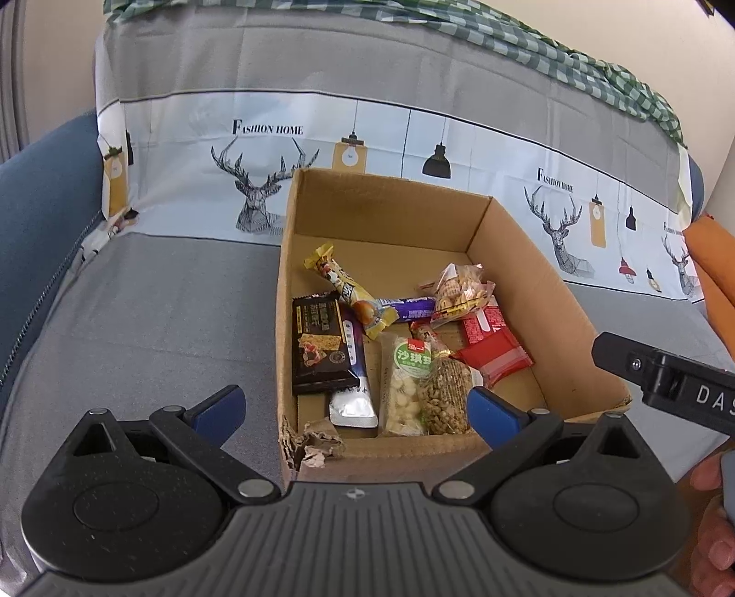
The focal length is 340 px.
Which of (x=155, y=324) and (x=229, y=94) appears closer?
(x=155, y=324)

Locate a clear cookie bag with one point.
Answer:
(462, 290)

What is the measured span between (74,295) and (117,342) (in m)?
0.120

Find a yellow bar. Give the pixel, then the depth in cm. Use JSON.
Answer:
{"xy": [345, 287], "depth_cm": 35.4}

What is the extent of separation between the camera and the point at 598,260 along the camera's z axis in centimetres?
66.6

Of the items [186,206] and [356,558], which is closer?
[356,558]

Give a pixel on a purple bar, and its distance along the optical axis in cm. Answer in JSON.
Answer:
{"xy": [409, 306], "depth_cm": 37.3}

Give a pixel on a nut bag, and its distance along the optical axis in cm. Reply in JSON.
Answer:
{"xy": [448, 397], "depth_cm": 26.6}

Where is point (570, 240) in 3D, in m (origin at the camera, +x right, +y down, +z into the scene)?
(0.485, -0.153, 0.660)

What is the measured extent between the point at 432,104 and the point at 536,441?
2.082 feet

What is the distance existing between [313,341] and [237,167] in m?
0.381

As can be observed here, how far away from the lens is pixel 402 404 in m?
0.273

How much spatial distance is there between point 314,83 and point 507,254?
43.0 centimetres

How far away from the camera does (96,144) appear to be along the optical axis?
14.82 inches

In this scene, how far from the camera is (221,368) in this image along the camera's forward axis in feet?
1.069

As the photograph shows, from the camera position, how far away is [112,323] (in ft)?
1.069

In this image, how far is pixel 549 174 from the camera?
633mm

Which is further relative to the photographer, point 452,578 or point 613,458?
point 613,458

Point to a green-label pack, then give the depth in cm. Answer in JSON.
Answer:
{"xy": [407, 386], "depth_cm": 28.7}

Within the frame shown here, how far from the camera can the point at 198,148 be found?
504 millimetres

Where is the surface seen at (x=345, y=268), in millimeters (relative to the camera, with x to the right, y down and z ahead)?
(-16, -50, 440)

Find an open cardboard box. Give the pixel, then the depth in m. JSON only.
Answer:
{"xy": [519, 257], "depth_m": 0.393}

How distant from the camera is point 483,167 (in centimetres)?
61.0
